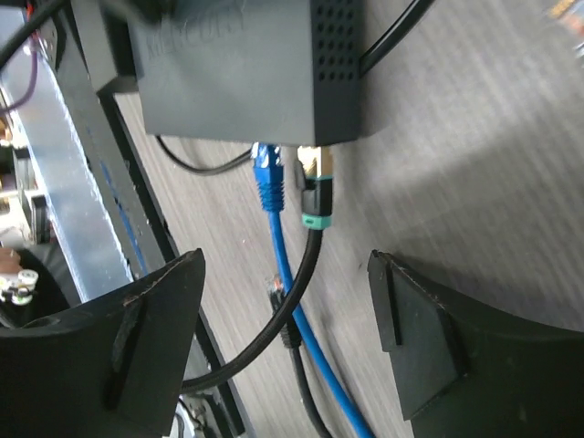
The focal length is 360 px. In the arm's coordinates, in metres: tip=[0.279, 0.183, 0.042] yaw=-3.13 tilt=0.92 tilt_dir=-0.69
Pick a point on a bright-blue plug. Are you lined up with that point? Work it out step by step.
Bright-blue plug: at (266, 176)
Spot straight below the gripper: (303, 254)
Gap right in the picture ≈ -0.027 m
Gap up in the picture ≈ 0.030 m
Picture right, in the arm's axes = (cos(yaw), sin(yaw)) = (cos(-3.13), sin(-3.13)) = (-1.000, -0.012)
Picture up, in the arm's axes = (-sin(yaw), cos(yaw)) = (0.012, -1.000)
Move = gap right · picture right + gap up · picture up = -0.027 · (-1.000, -0.012) + 0.030 · (0.012, -1.000) = (0.027, -0.030) m
New position = tip + move = (0.279, 0.183) + (0.027, -0.030) = (0.306, 0.153) m
Distance to move = √(0.027² + (-0.030)²) = 0.040 m
Lined up (within 0.02 m)? 0.040 ≥ 0.02, so no
